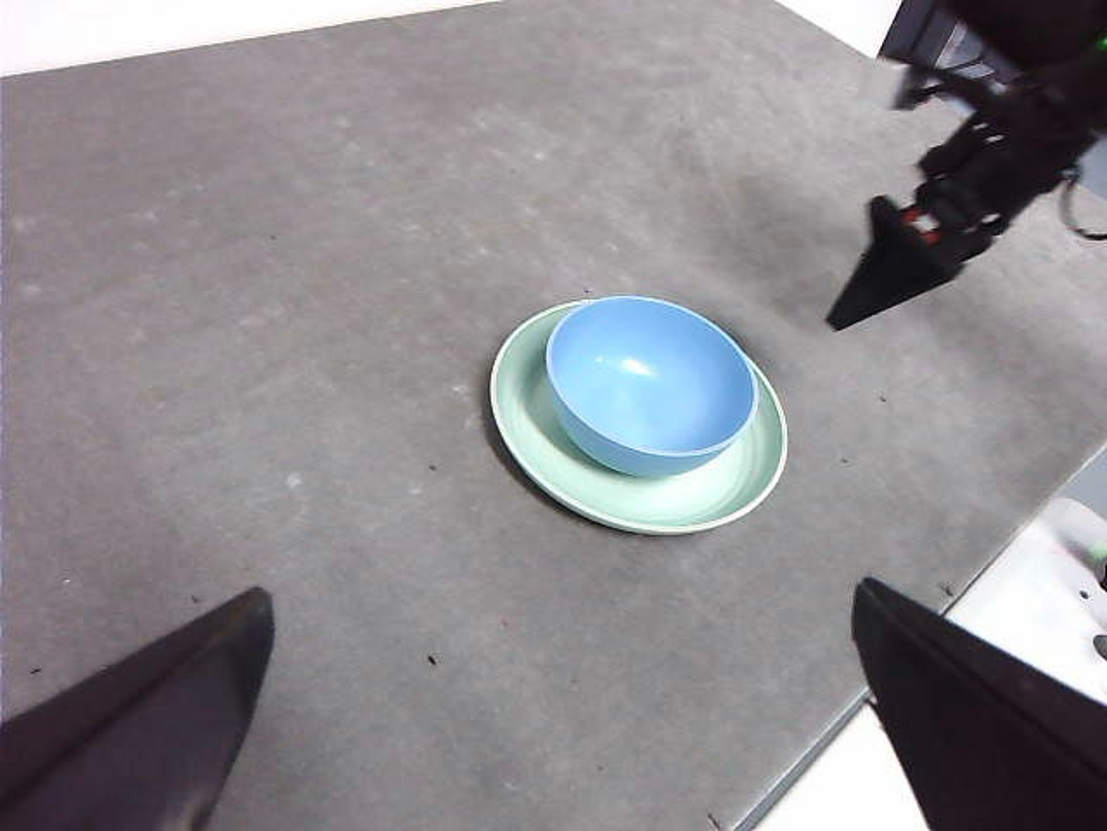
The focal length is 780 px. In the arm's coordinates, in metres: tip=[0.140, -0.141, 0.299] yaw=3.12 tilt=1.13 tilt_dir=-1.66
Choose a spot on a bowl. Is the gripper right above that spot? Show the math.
Bowl: at (649, 383)
Spot straight below the gripper: below the image
Gap right in the image ≈ 0.096 m
Gap up in the image ≈ 0.330 m
Image right, in the arm's axes = (cos(yaw), sin(yaw)) = (cos(3.12), sin(3.12)) = (-1.000, 0.022)
Image up, in the arm's axes = (-sin(yaw), cos(yaw)) = (-0.022, -1.000)
Move = gap right · image right + gap up · image up = 0.096 · (-1.000, 0.022) + 0.330 · (-0.022, -1.000) = (-0.103, -0.328) m
Goal = tip + move = (0.140, -0.141) + (-0.103, -0.328) = (0.037, -0.469) m
Length of the move = √((-0.103)² + (-0.328)²) = 0.344 m
Lined up (within 0.02 m)? 0.344 ≥ 0.02, so no
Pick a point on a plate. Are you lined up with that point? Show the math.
Plate: at (692, 499)
Spot straight below the gripper: below the image
Gap right in the image ≈ 0.121 m
Gap up in the image ≈ 0.243 m
Image right, in the arm's axes = (cos(yaw), sin(yaw)) = (cos(3.12), sin(3.12)) = (-1.000, 0.022)
Image up, in the arm's axes = (-sin(yaw), cos(yaw)) = (-0.022, -1.000)
Move = gap right · image right + gap up · image up = 0.121 · (-1.000, 0.022) + 0.243 · (-0.022, -1.000) = (-0.126, -0.240) m
Goal = tip + move = (0.140, -0.141) + (-0.126, -0.240) = (0.014, -0.381) m
Length of the move = √((-0.126)² + (-0.240)²) = 0.271 m
Lined up (within 0.02 m)? 0.271 ≥ 0.02, so no
